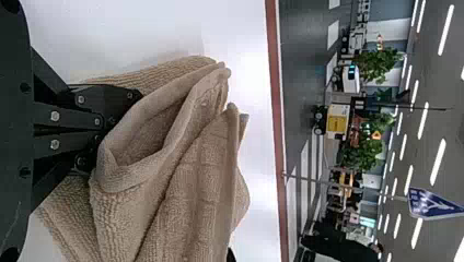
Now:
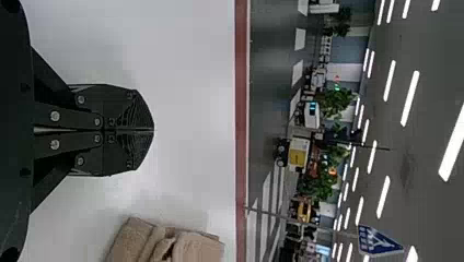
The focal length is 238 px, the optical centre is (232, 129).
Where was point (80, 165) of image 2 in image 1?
on the gripper
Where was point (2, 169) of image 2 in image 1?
on the gripper
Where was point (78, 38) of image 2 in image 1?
out of view
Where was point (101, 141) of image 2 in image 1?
moved
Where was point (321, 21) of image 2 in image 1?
out of view
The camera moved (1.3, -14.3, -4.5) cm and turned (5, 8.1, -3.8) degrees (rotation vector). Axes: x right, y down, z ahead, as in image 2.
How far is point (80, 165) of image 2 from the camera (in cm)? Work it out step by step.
Match in image 1: it moves with the camera, so can't triangulate
Depth ≈ 15.3 cm
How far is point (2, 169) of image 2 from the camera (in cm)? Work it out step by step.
Match in image 1: it moves with the camera, so can't triangulate
Depth ≈ 9.8 cm
